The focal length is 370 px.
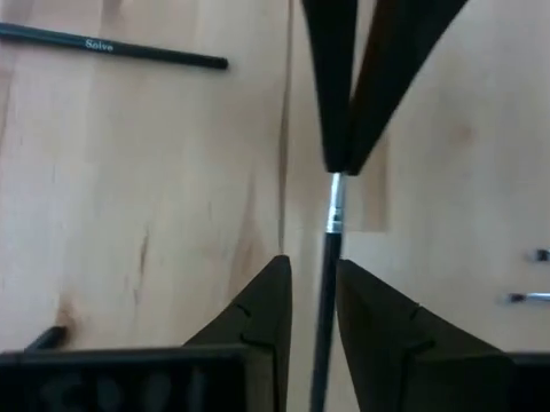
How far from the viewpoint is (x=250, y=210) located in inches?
6.07

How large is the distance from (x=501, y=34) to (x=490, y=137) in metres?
0.05

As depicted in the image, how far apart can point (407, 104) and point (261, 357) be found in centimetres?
14.4

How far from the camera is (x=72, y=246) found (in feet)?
0.49

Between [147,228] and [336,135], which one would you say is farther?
[147,228]

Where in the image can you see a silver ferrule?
[336, 207]

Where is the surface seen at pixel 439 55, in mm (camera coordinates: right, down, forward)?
(76, -69, 169)

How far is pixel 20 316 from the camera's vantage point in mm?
145

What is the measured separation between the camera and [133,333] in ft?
0.47

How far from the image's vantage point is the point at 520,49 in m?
0.17

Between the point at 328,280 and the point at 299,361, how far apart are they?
33 millimetres

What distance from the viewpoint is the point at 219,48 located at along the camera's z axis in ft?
0.55

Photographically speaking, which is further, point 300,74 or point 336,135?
point 300,74

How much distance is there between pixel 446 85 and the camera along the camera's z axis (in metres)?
0.17

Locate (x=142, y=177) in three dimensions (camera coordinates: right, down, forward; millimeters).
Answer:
(-55, -12, 156)

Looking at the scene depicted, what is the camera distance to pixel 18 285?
0.15 m

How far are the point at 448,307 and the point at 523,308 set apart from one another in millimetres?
31

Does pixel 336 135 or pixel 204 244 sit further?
pixel 204 244
